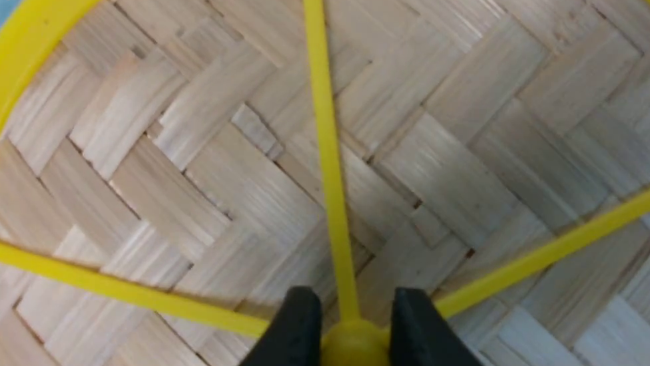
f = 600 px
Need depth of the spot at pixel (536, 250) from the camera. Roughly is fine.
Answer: Maybe 0.13 meters.
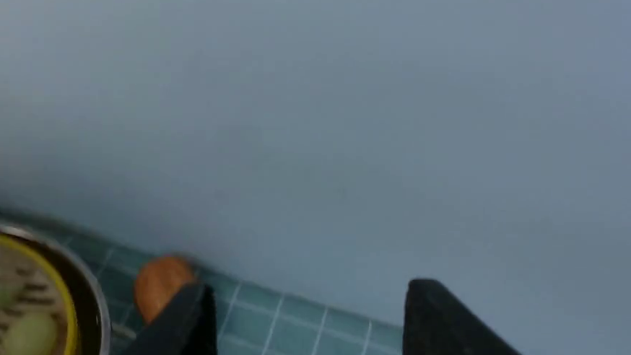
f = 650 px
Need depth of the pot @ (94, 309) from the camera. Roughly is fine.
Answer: Maybe 0.58 meters.
